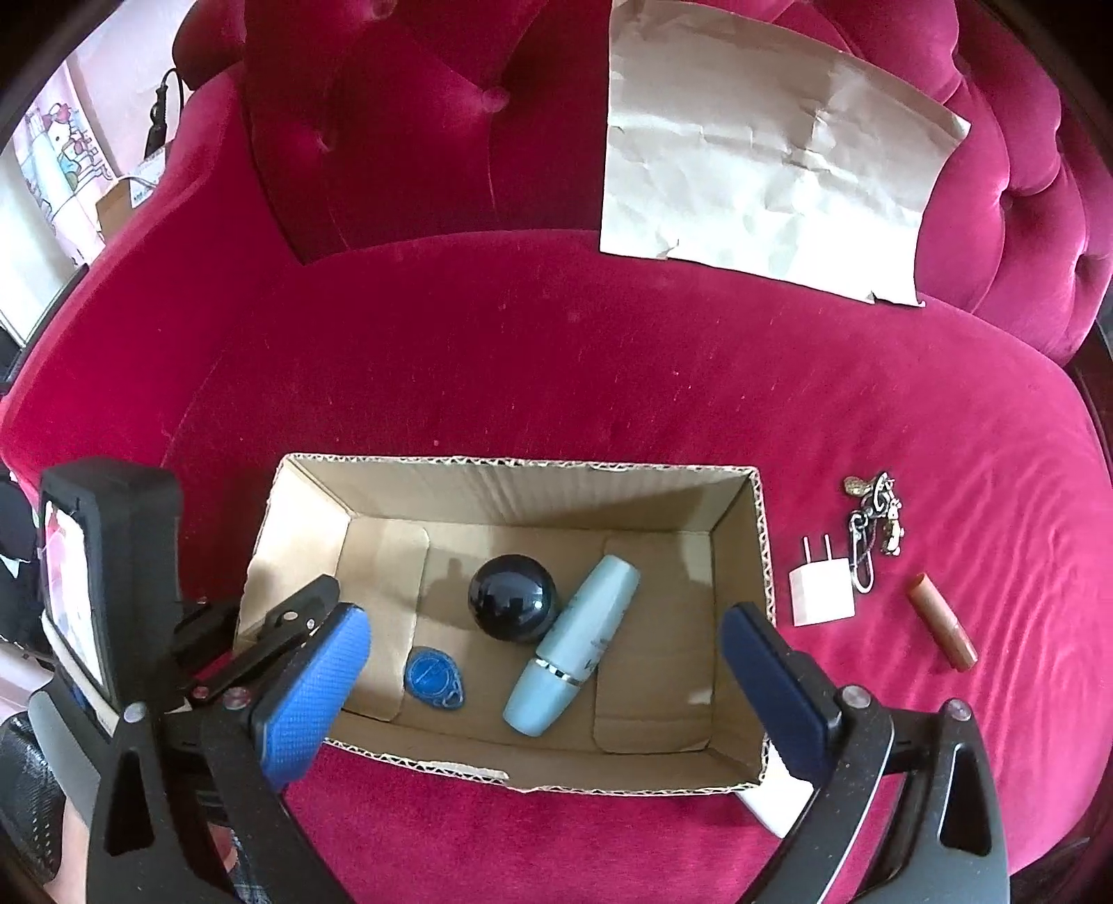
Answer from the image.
Input: Listing them right to left as the camera sees them, which should I name first, the white plug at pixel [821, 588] or the black ball-shaped knob?
Output: the white plug
Input: Relative to the white plug, is steering to the left a move away from or toward it?
Output: away from
